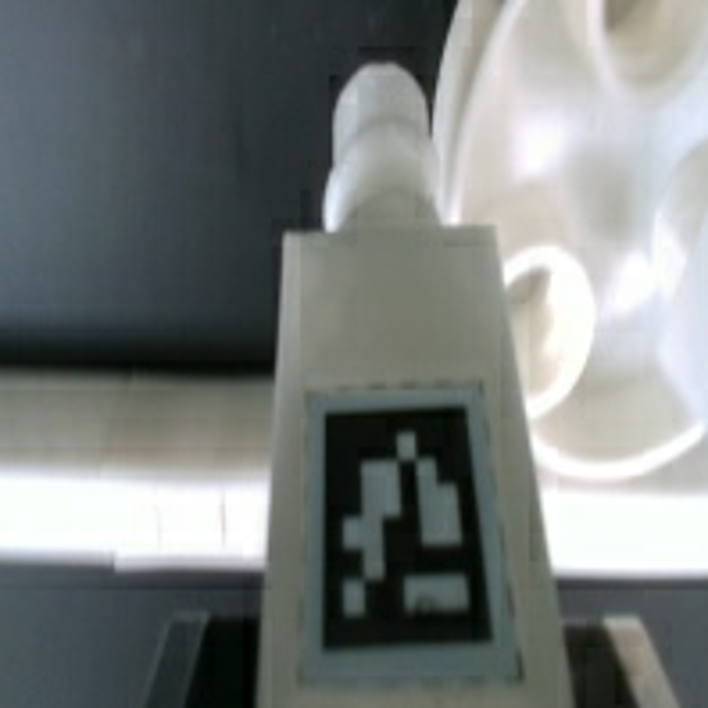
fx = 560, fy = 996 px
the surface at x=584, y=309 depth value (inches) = 6
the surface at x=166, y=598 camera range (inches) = 9
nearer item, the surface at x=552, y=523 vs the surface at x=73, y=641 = surface at x=552, y=523
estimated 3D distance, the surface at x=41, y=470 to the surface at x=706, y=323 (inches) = 8
